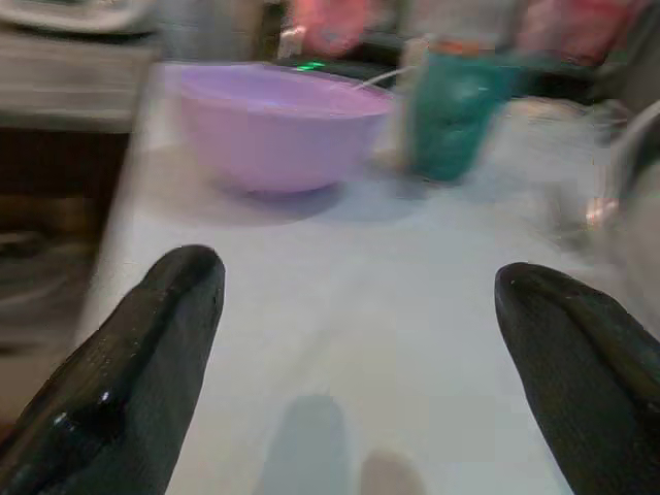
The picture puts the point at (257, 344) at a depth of 16.3 centimetres.
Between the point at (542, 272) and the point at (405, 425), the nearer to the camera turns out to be the point at (542, 272).
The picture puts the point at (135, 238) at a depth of 21.5 centimetres.
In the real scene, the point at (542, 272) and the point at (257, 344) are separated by 11.0 centimetres, point to point.
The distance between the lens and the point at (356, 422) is 14.0 centimetres.
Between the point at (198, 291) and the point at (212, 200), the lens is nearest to the point at (198, 291).
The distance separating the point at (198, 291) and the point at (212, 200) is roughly 19.2 centimetres.
